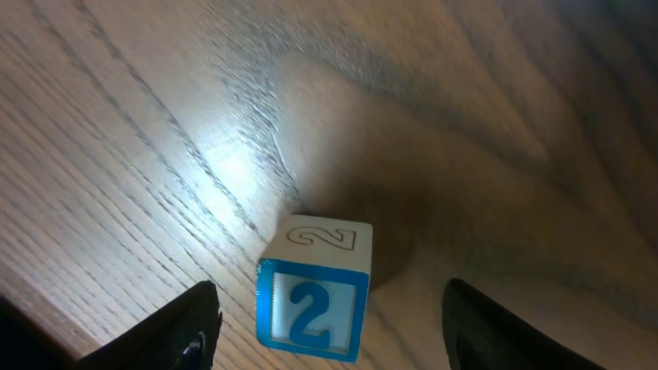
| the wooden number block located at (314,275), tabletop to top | 31 millimeters |
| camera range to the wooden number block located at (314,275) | 84 millimeters |
